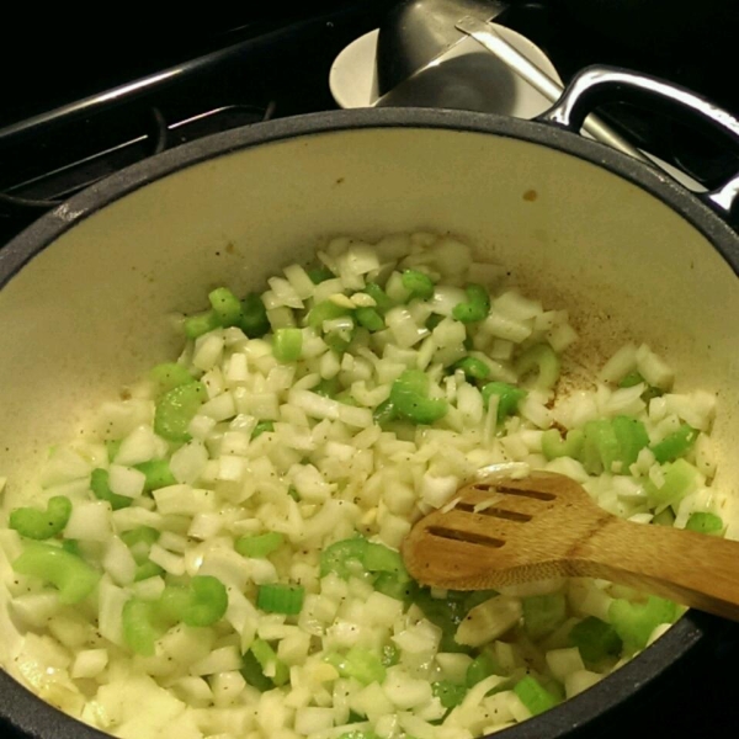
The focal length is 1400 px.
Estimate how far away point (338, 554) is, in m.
0.45
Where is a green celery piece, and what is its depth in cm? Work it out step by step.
Location: (58, 570)
Endpoints: (21, 553), (94, 589)
Apparent size = √((94 − 21)² + (589 − 553)²) = 81 px
True size ≈ 2.5 cm
Distance = focal length × true size / apparent size = 1400 × 2.5 / 81 = 43.2 cm
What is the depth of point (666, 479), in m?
0.44
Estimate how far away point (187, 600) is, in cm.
42.8
